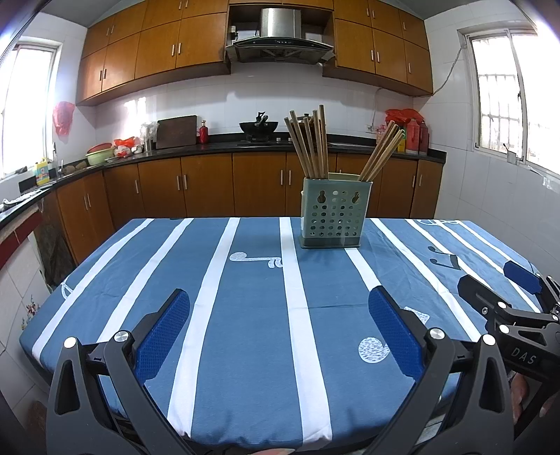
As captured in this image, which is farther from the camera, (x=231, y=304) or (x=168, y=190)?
(x=168, y=190)

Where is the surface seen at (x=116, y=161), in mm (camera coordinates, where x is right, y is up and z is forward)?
(-1365, 551, 1367)

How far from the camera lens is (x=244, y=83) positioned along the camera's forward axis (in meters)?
1.68

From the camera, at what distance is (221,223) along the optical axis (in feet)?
1.75

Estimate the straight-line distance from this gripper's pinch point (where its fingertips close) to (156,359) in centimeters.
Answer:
8.4

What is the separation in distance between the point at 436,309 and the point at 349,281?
6.23 inches

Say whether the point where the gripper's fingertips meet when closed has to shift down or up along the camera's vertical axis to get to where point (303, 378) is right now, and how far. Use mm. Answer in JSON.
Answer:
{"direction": "down", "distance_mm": 121}

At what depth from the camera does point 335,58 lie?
1.35 metres

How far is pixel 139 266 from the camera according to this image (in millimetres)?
346

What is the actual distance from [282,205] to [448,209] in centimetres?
159.3

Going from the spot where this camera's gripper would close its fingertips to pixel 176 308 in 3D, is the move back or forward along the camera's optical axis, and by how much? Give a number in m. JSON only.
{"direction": "back", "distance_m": 0.039}

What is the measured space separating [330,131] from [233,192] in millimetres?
1159

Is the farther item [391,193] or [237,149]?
[391,193]

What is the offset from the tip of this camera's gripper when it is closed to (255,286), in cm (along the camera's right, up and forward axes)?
(-3.7, -5.6, 19.4)

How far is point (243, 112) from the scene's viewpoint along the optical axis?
179.2cm

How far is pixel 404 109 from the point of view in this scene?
178.5 centimetres

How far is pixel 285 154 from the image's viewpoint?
145.5 cm

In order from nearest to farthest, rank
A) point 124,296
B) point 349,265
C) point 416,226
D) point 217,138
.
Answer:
point 124,296 → point 349,265 → point 416,226 → point 217,138

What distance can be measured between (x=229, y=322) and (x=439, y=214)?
2.24m

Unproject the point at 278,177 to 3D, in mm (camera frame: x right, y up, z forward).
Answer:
(-9, 357, 1517)

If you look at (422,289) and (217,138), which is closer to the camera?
(422,289)

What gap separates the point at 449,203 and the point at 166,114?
9.356 feet

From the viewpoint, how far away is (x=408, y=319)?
0.07 metres

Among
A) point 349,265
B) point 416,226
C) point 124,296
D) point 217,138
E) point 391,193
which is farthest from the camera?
point 217,138

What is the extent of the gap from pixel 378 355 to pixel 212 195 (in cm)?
149.7

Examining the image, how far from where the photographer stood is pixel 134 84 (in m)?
1.31

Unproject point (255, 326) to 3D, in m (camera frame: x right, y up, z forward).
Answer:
(-0.030, -0.124, 0.250)
